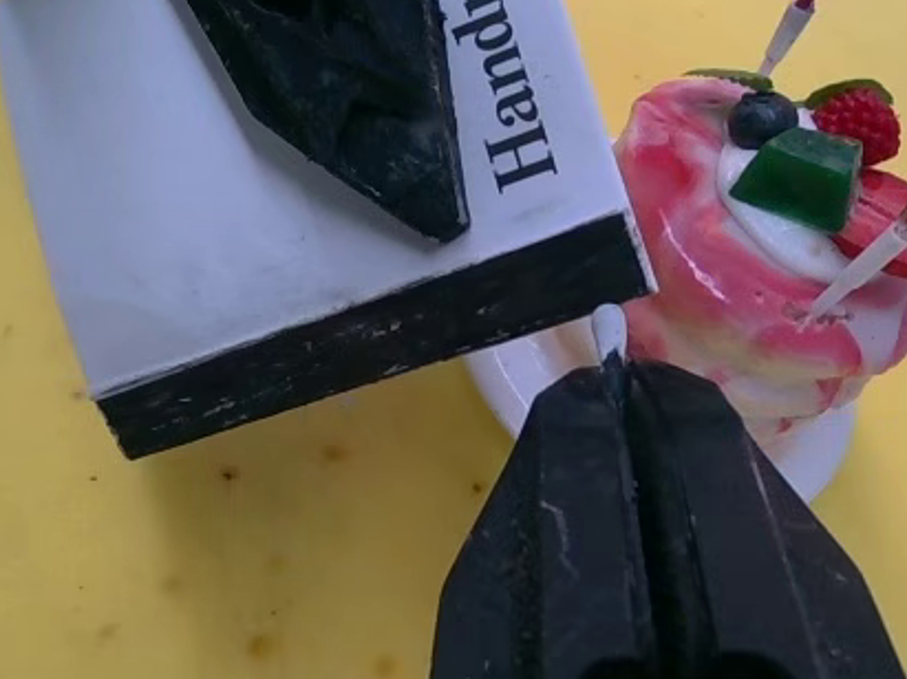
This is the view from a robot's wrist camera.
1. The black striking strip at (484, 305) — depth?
11.6 cm.
